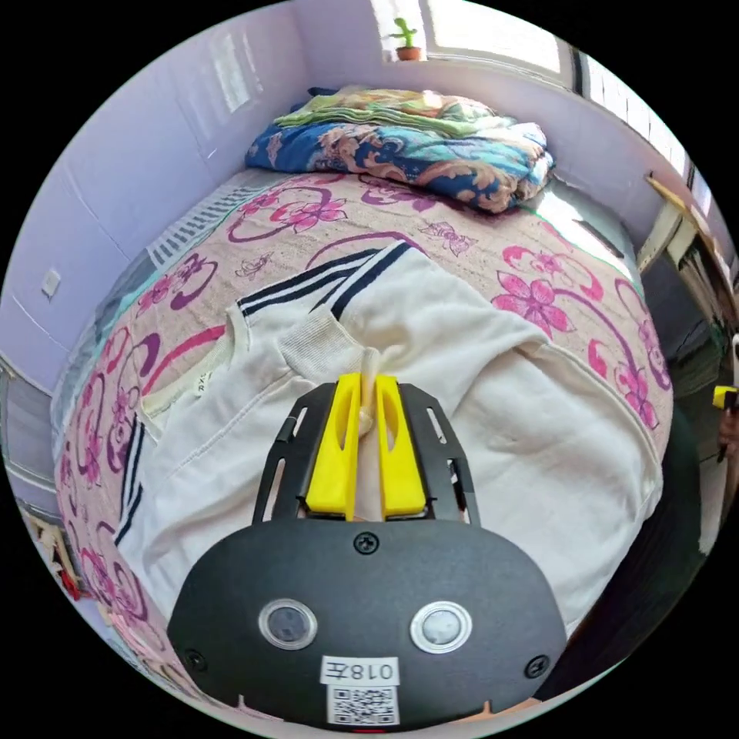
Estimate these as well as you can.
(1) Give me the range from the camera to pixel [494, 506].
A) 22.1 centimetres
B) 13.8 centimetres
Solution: B
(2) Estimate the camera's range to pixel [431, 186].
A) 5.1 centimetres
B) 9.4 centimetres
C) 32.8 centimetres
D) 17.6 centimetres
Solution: C
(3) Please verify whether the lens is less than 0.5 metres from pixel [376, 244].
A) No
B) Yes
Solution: B
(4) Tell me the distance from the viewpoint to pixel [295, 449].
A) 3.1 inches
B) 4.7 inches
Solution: A
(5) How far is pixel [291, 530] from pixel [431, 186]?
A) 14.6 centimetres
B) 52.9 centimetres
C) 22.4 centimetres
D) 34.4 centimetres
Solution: B
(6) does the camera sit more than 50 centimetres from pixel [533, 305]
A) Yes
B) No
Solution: B
